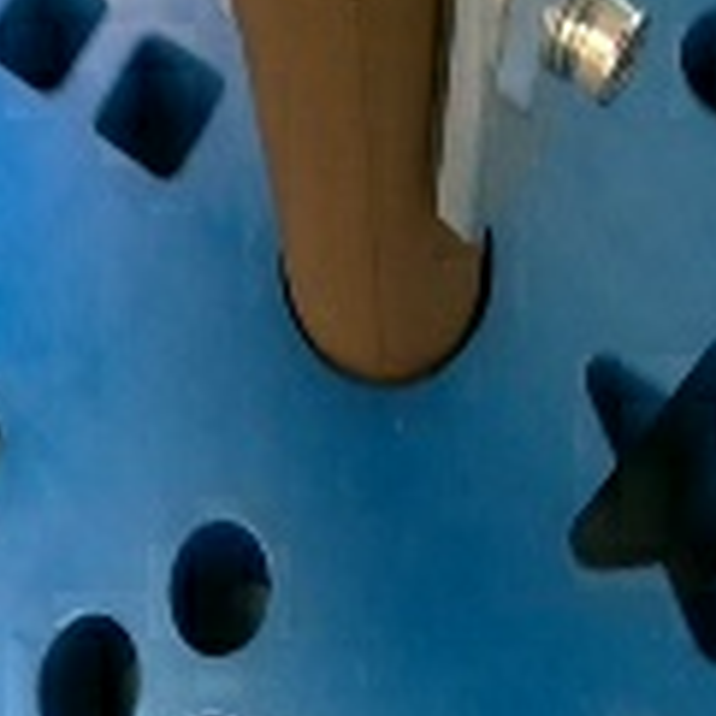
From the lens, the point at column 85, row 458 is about 17.7 centimeters away.
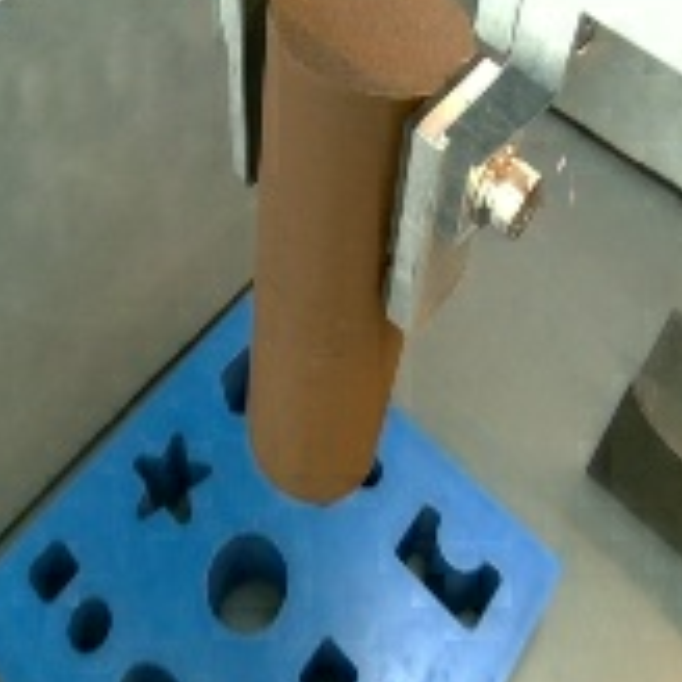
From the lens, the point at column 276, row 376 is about 15.7 centimeters away.
